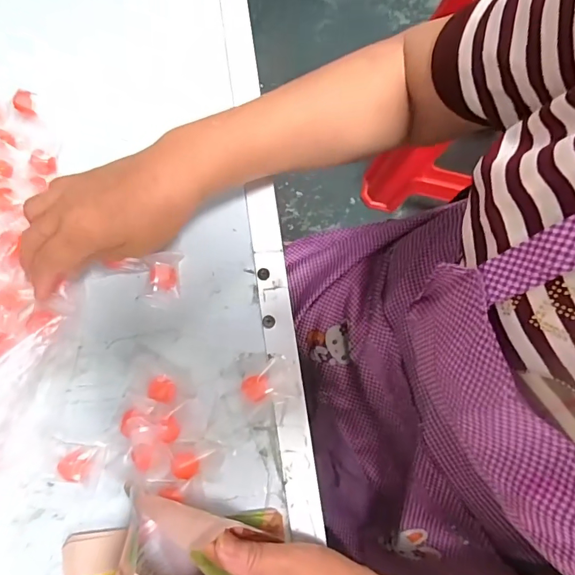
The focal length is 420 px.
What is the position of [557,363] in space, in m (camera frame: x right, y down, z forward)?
(0.129, 0.037, 0.215)

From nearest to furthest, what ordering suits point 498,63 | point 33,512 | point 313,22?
point 498,63, point 33,512, point 313,22

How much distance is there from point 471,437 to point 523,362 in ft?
0.180

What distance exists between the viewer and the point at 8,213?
315mm

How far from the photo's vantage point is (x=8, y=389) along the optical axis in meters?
0.280

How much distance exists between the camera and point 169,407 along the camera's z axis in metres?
0.307

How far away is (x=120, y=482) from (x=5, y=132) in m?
0.297

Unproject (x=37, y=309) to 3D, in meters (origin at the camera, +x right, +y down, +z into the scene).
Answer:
(-0.193, 0.017, 0.310)

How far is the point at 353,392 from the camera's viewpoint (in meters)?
0.409

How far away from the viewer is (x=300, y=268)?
1.382 feet

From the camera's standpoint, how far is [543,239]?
0.213 metres

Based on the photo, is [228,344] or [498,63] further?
[228,344]

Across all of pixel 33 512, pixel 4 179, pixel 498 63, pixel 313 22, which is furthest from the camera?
pixel 313 22

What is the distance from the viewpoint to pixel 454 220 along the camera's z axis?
38.6 cm

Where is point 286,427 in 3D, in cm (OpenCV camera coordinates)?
(-0.2, 10.7, 31.9)

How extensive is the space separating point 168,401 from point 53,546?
0.132m

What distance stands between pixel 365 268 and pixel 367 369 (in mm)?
94

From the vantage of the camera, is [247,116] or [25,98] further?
[25,98]

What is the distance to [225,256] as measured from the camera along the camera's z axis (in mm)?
346

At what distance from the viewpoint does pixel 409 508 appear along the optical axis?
368mm

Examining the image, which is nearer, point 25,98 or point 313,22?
point 25,98

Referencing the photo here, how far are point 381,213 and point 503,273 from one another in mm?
847

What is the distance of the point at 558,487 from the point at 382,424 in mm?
185
